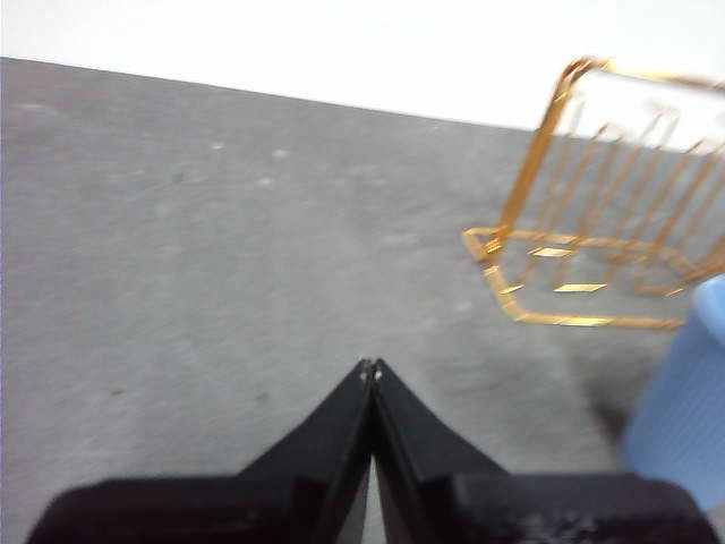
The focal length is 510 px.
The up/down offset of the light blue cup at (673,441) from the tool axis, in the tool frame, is 10.3 cm down.
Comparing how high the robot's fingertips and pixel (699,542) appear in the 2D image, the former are higher.
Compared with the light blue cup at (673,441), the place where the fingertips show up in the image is higher.
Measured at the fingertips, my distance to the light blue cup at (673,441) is 21.4 cm.
